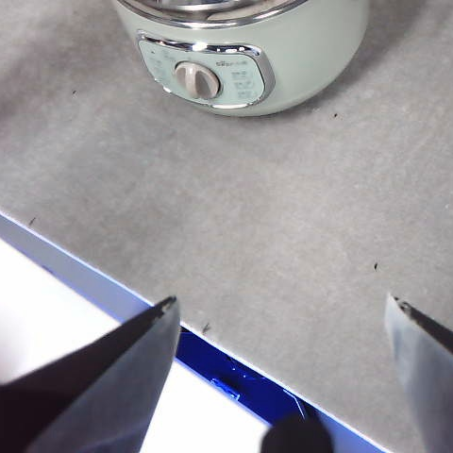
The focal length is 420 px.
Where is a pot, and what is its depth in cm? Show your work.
Position in the image: (303, 46)
Edges: (142, 58), (351, 58)
Size in the image = 351 − 142 = 209 px
True size ≈ 19.5 cm
Depth = focal length × true size / size in the image = 420 × 19.5 / 209 = 39.2 cm
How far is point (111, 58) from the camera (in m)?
0.498
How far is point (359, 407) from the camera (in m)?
0.345
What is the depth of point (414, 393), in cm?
11.3
